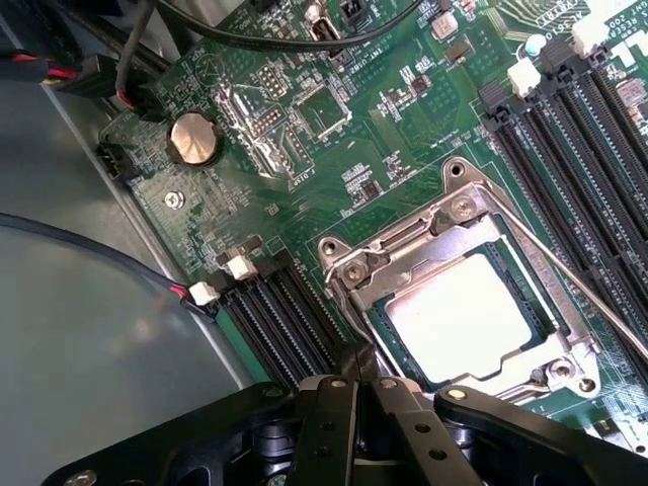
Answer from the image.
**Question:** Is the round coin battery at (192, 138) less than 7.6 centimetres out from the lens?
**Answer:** No

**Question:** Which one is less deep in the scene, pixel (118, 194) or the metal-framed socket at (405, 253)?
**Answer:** The metal-framed socket at (405, 253)

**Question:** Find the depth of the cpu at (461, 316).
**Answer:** About 14.7 centimetres

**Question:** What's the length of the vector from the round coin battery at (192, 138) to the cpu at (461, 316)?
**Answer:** About 12.5 centimetres

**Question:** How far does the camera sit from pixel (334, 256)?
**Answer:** About 16.0 centimetres

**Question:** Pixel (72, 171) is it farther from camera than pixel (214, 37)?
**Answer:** Yes

